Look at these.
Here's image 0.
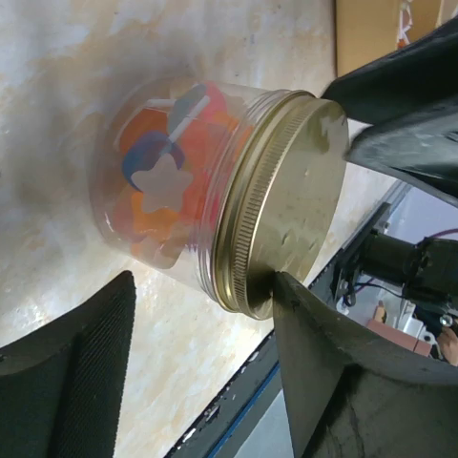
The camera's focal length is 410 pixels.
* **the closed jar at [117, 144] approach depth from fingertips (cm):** 4.3
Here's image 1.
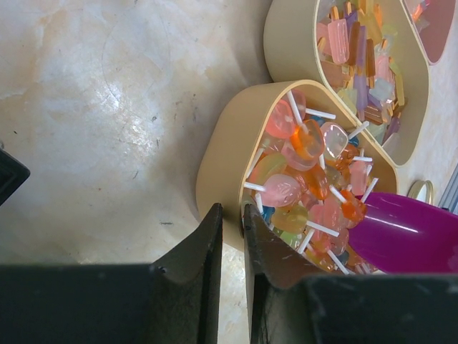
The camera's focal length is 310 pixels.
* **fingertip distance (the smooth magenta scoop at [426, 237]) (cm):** 15.1
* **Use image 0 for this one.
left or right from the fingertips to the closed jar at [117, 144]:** left
